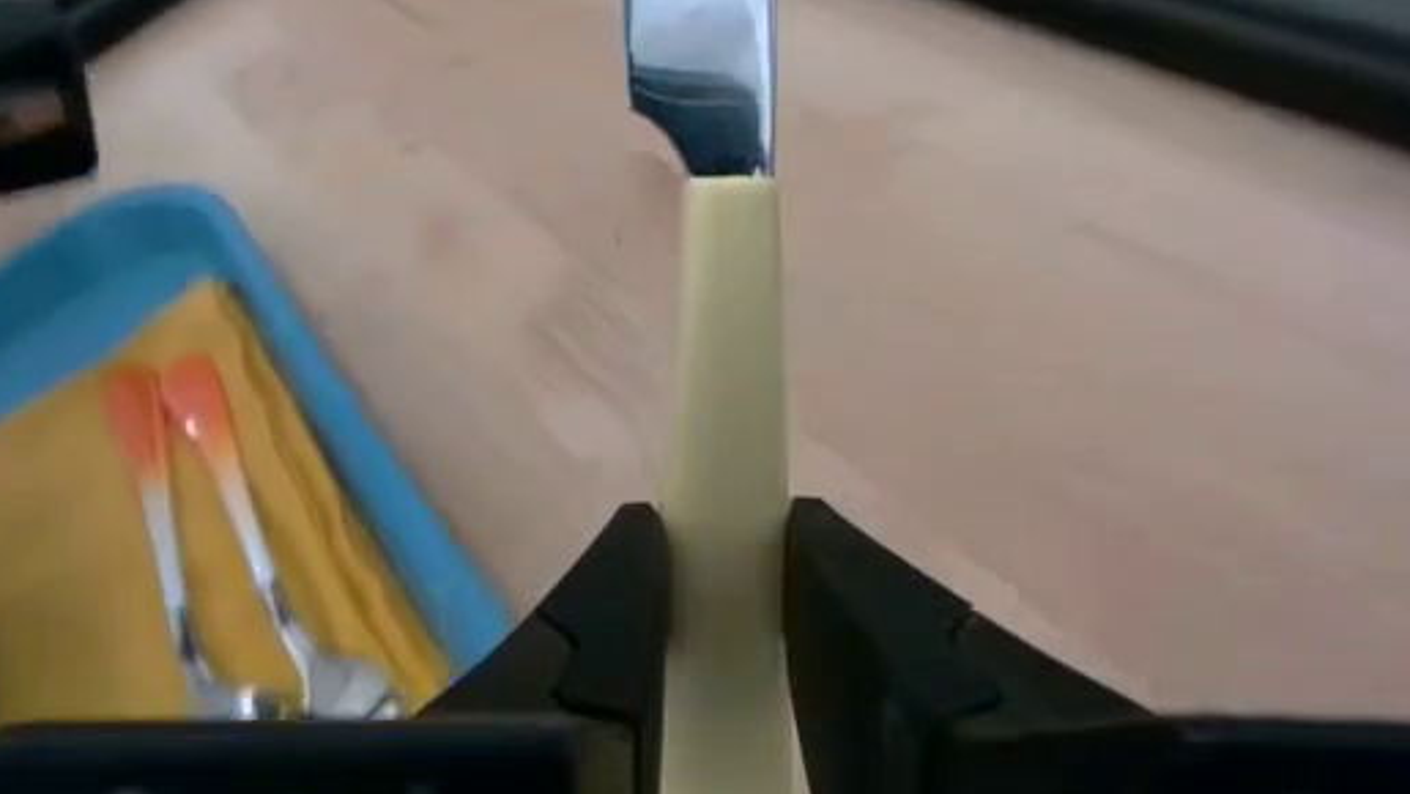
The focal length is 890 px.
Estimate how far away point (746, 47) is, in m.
0.106
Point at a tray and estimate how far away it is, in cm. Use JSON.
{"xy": [56, 308], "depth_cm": 34.9}
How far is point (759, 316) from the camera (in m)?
0.102
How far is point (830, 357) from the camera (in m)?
0.238
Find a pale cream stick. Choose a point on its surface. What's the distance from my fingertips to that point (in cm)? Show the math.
Where the fingertips would meet: pixel (713, 536), depth ≈ 10.9 cm
Pale cream stick: pixel (724, 494), depth ≈ 9.7 cm
Ahead = object depth − fingertip depth = 9.7 − 10.9 = -1.2 cm
Right of the fingertips ≈ 0.0 cm
Down from the fingertips ≈ -0.7 cm
Straight-line distance = √(ahead² + right² + down²) = √((-1.2)² + 0.0² + (-0.7)²) = 1.4 cm
